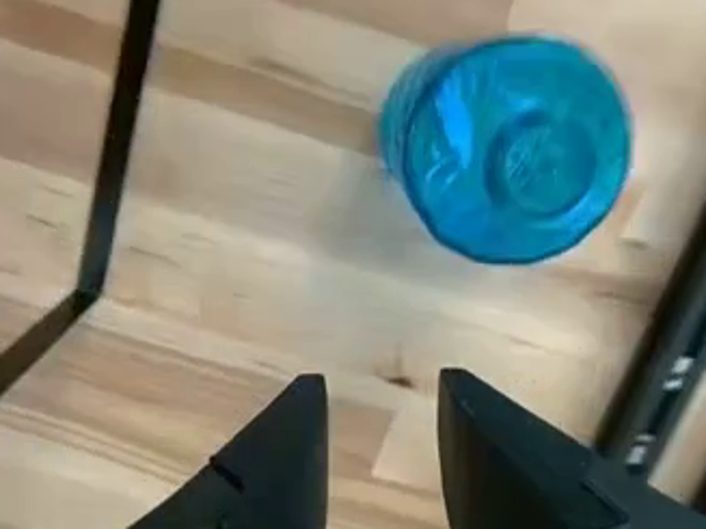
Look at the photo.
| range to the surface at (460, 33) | 266mm. |
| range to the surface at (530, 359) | 303mm. |
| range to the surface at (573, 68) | 185mm. |
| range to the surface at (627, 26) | 268mm. |
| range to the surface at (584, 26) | 267mm. |
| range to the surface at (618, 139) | 181mm. |
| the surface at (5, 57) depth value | 261mm. |
